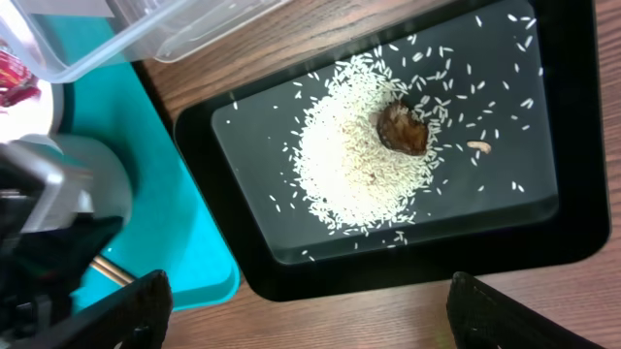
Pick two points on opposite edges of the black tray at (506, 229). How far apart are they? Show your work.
Real span ≈ 27.7 cm
Edge pixels: (193, 175), (599, 120)
Span in pixels = √((599 − 193)² + (175 − 120)²) = 410 px
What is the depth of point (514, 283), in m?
0.272
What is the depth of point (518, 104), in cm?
21.7
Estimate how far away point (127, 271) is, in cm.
37.4
